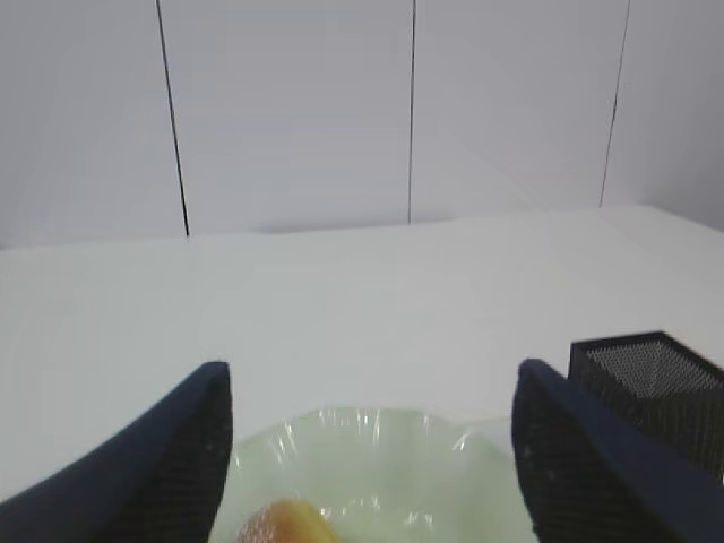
- Image-frame vertical shift to point the gripper at the plate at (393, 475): down
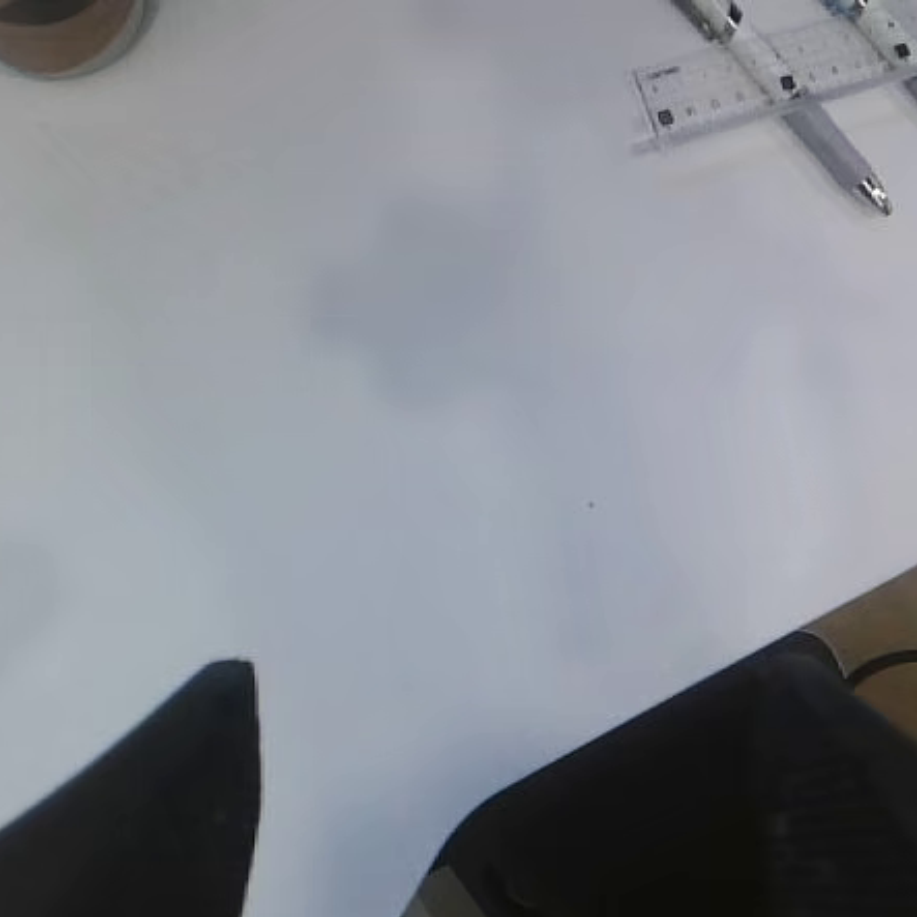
- Image-frame vertical shift to point the gripper at the bottle: up
